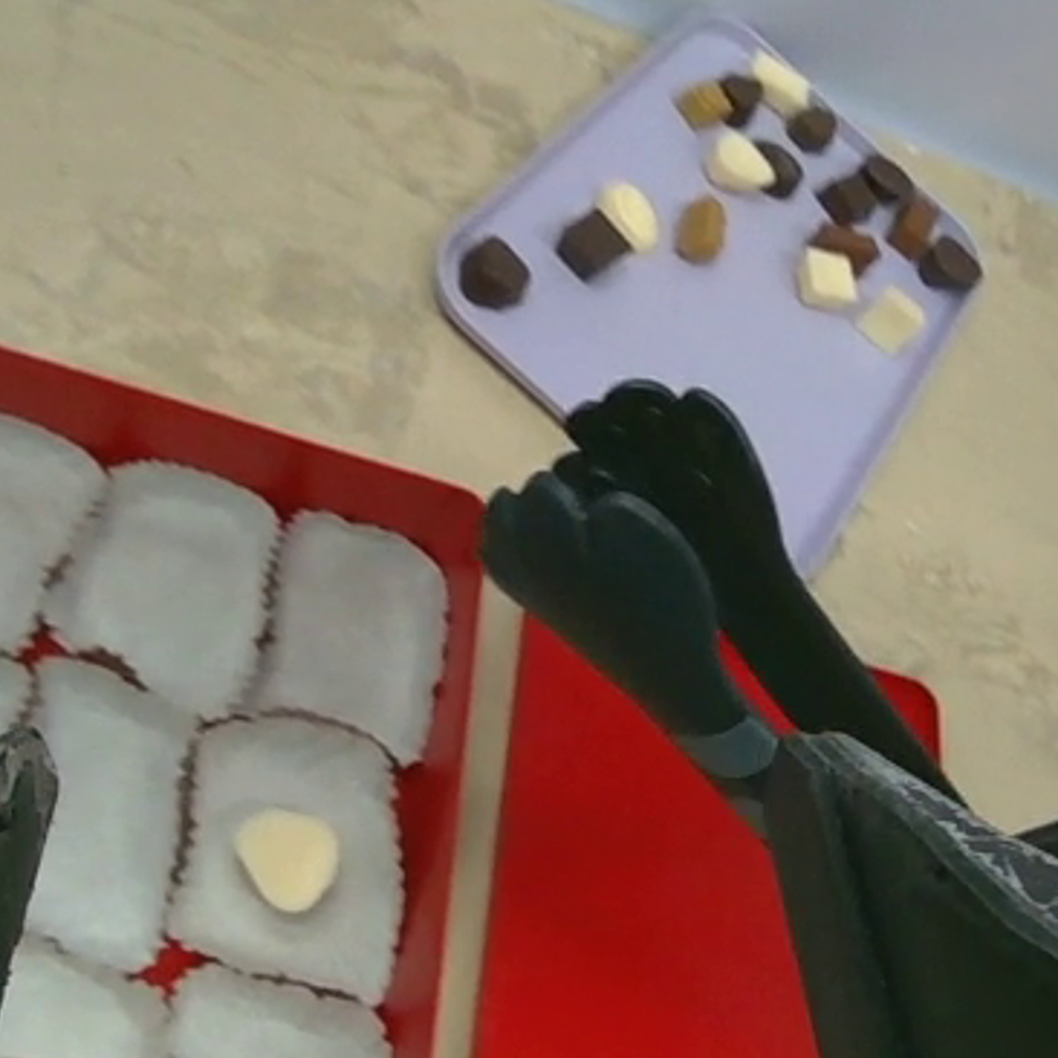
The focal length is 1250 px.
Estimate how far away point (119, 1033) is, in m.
0.359
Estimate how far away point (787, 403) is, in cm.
60.1
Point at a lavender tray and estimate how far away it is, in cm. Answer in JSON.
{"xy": [709, 328], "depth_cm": 60.0}
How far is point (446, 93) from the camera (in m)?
0.594
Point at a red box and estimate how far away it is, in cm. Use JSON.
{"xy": [128, 423], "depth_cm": 41.4}
